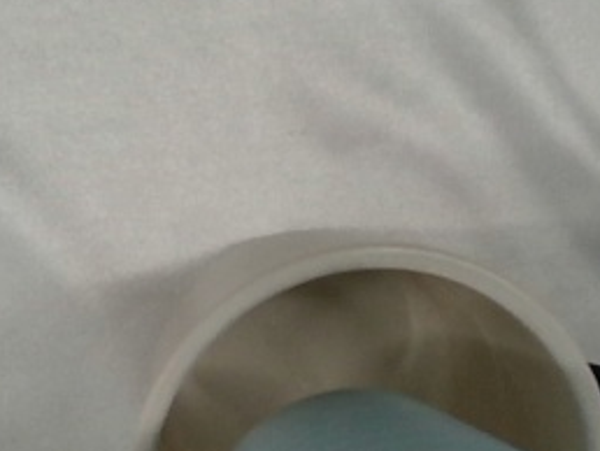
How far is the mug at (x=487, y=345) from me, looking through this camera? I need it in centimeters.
24.8cm

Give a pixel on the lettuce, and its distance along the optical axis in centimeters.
no lettuce visible

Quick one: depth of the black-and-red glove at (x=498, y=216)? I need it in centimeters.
not in this picture

